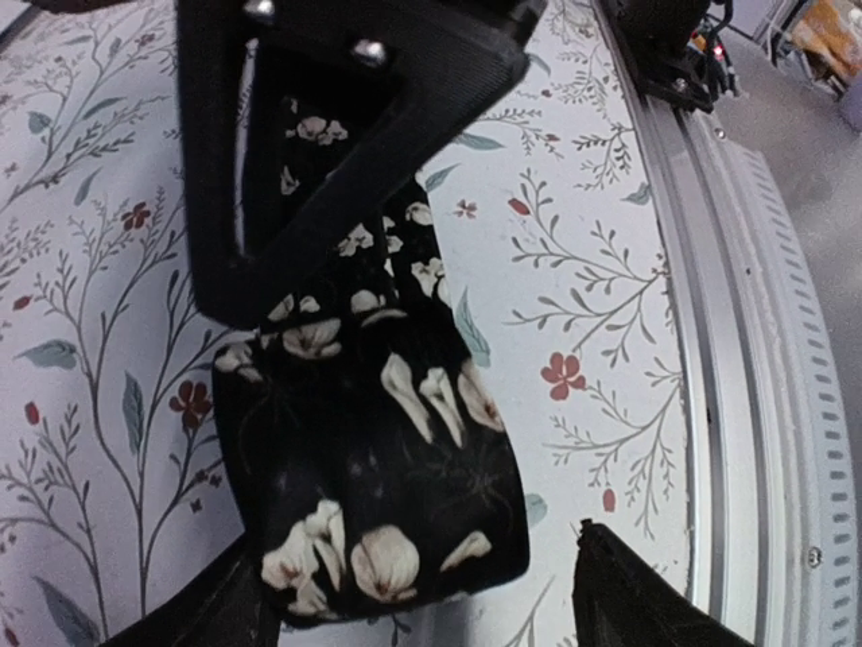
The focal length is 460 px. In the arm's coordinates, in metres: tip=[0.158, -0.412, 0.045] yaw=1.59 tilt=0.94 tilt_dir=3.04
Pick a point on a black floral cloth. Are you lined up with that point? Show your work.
Black floral cloth: at (375, 481)
Going straight down, the gripper lands at: (428, 549)
Error right in the picture ≈ -0.013 m
Error up in the picture ≈ 0.014 m
Picture right, in the arm's axes = (cos(yaw), sin(yaw)) = (cos(1.59), sin(1.59)) = (-0.019, 1.000)
Picture up, in the arm's axes = (-sin(yaw), cos(yaw)) = (-1.000, -0.019)
Move = error right × picture right + error up × picture up = -0.013 × (-0.019, 1.000) + 0.014 × (-1.000, -0.019) = (-0.014, -0.013) m
Goal = tip + move = (0.158, -0.412) + (-0.014, -0.013) = (0.144, -0.425) m
Length of the move = √((-0.014)² + (-0.013)²) = 0.019 m
Lined up (within 0.02 m)? 0.019 < 0.02, so yes
